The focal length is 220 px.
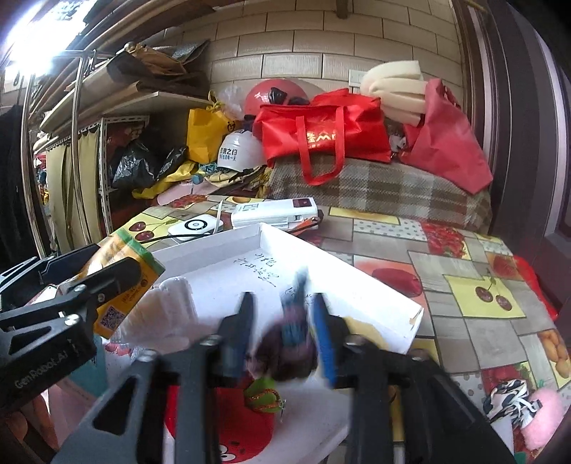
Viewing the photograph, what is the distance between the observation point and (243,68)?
0.79 m

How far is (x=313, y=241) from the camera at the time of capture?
1.222 feet

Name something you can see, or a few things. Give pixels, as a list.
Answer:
- metal rack (77, 118)
- knotted rope (293, 336)

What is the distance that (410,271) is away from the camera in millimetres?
296

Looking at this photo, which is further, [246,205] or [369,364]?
[246,205]

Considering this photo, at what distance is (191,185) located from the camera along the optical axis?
0.74 m

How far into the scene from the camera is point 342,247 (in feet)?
1.18

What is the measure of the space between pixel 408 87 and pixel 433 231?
0.46m

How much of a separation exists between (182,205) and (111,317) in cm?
43.1

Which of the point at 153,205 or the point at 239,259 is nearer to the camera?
the point at 239,259

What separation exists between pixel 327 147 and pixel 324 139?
0.083 feet

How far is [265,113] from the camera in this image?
23.31 inches

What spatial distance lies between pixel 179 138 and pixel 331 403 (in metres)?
1.16

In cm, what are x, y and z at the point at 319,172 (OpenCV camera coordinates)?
(10.2, -19.1, 59.0)

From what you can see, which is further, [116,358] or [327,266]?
[327,266]

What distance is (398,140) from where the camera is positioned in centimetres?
63.9

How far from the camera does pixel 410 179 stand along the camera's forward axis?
1.740ft

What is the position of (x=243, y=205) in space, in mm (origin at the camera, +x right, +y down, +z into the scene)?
(-74, -68, 403)
